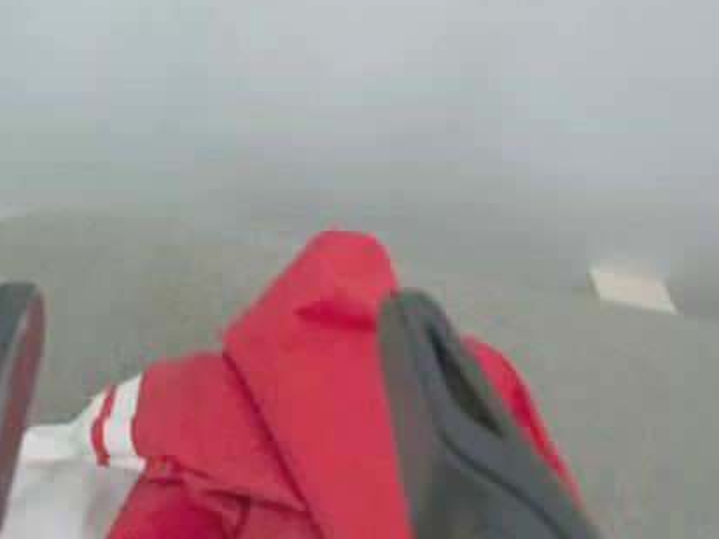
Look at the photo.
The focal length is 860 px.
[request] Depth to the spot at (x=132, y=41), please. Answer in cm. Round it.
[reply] 53
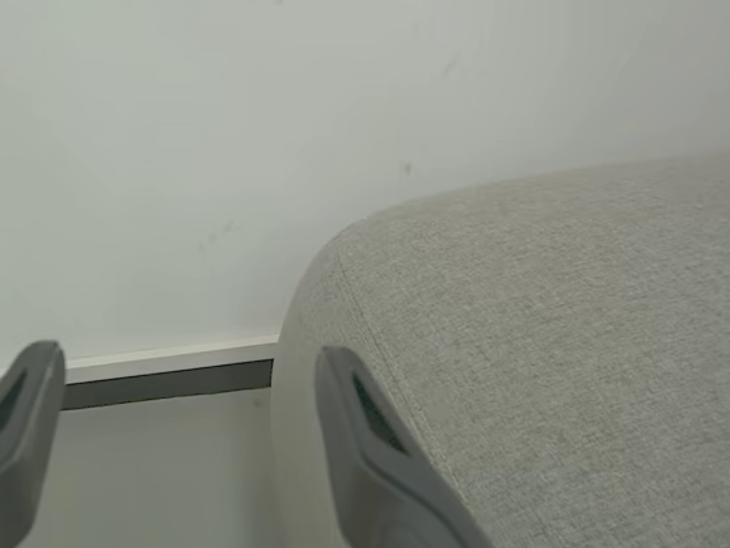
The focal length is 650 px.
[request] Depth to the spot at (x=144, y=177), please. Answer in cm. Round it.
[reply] 58
